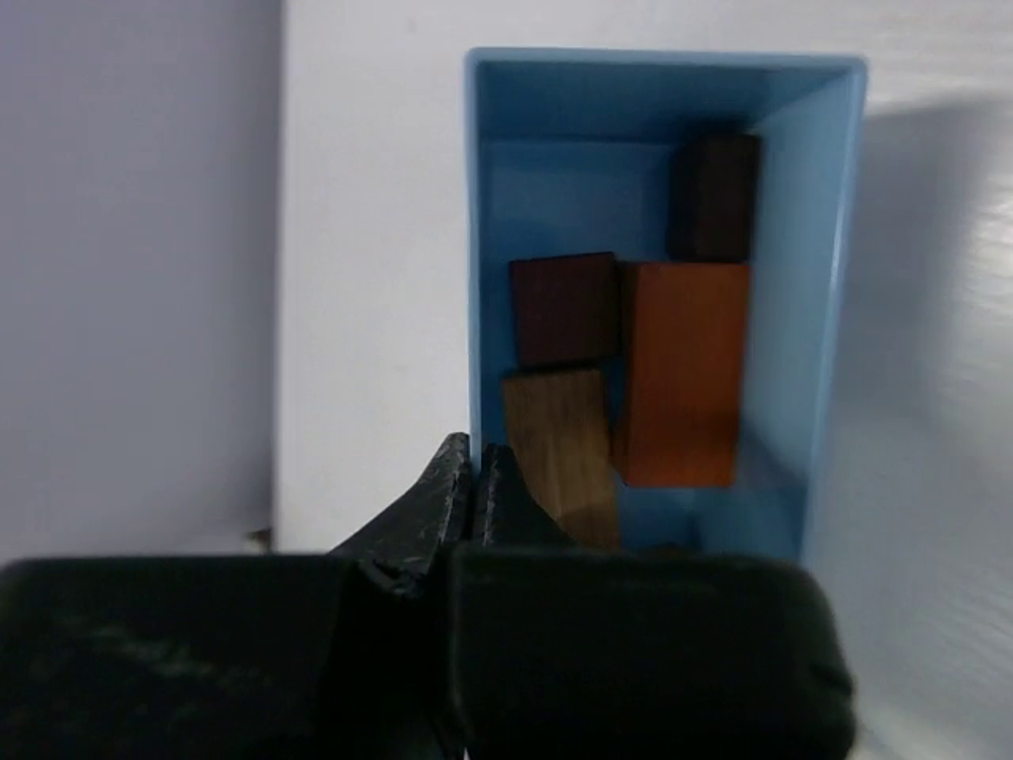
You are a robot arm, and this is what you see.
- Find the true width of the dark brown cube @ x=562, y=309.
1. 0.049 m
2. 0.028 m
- 2. 0.028 m
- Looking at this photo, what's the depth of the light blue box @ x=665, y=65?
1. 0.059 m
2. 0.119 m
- 2. 0.119 m
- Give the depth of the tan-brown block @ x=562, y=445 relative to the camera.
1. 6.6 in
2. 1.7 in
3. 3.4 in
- 1. 6.6 in
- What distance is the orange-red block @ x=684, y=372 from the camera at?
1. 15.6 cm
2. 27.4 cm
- 1. 15.6 cm
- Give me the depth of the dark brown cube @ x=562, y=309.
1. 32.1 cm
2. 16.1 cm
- 2. 16.1 cm
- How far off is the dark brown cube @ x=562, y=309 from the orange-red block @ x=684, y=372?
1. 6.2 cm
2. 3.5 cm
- 2. 3.5 cm
